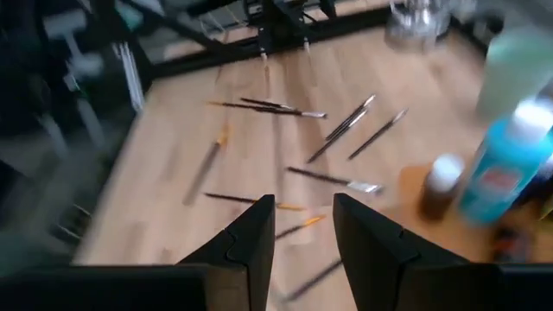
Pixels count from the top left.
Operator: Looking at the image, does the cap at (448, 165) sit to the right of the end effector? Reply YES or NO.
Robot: YES
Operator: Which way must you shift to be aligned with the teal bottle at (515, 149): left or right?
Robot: right
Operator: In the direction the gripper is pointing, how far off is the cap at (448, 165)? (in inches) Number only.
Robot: 6.5
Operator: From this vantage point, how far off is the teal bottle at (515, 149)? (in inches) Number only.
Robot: 9.3
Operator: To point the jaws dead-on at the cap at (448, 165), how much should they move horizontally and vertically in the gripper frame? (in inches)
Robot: right by 6.1 and down by 2.1
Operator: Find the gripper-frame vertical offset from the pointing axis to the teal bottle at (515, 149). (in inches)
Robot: down by 0.9
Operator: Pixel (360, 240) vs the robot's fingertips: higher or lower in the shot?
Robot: lower
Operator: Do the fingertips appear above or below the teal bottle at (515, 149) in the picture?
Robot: below
